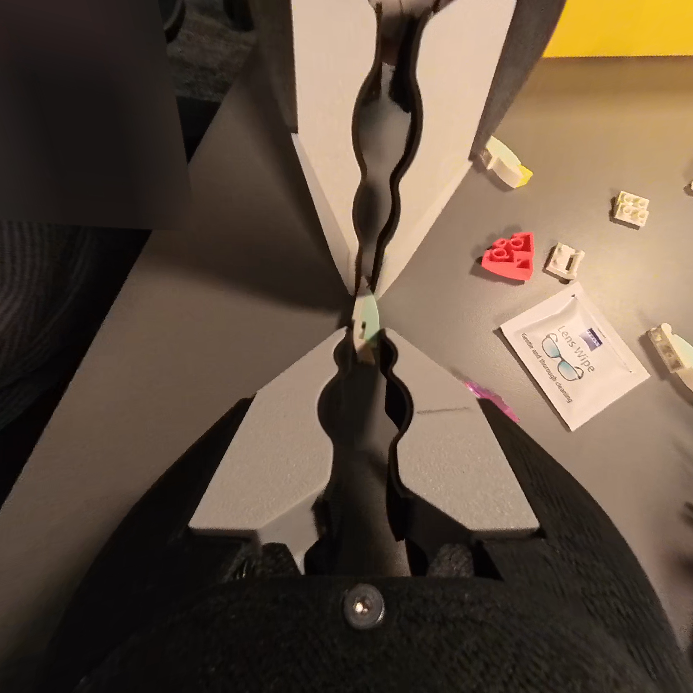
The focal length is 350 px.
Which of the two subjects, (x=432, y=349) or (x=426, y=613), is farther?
(x=432, y=349)

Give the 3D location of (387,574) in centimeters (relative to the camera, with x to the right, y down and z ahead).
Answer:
(1.6, 8.5, 12.6)

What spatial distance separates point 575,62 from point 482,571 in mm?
301

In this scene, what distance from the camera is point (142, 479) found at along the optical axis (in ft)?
0.441

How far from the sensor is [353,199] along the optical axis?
0.427ft

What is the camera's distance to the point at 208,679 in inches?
1.68

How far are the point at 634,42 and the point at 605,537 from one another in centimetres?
30.4

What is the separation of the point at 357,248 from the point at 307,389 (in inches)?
2.60

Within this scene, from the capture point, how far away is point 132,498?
0.132 meters

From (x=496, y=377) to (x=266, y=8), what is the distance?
150 millimetres

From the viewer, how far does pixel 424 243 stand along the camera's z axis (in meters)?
0.174

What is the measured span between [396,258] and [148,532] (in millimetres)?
119

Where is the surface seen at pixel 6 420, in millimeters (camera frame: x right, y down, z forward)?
(-194, 43, 212)

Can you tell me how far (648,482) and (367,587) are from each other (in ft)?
0.509

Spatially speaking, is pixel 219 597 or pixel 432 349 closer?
pixel 219 597

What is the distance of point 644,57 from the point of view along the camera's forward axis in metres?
0.228

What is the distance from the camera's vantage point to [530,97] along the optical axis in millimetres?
211

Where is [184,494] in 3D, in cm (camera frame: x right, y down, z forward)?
(-3.2, 3.0, 7.2)

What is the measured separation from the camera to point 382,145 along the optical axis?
194mm

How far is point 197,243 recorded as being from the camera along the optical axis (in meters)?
0.169
